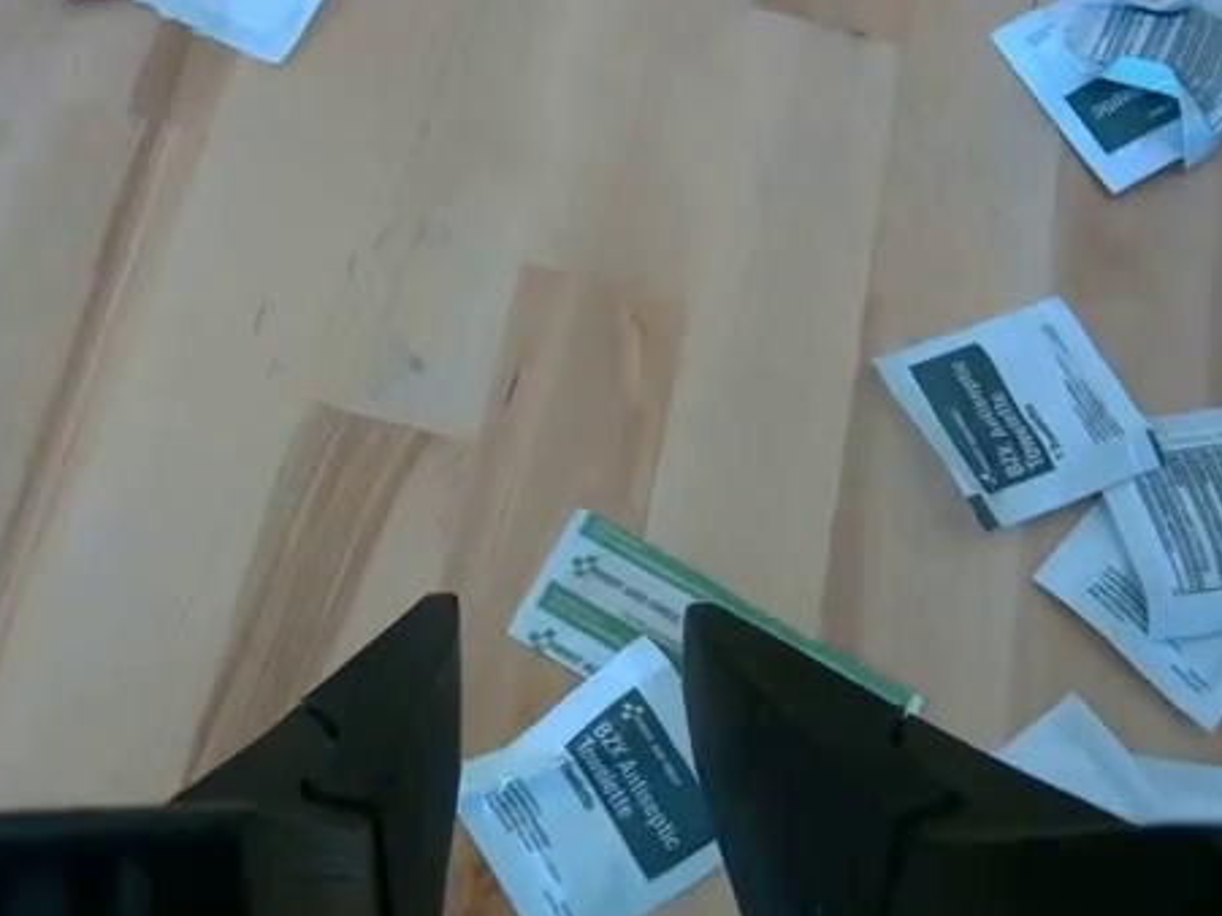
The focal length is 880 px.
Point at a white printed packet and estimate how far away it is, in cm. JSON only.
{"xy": [583, 811], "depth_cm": 18.9}
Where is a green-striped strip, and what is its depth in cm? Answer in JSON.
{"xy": [608, 532], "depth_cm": 20.5}
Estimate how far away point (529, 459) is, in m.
0.209
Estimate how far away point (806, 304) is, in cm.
22.1
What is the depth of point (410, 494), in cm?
20.6
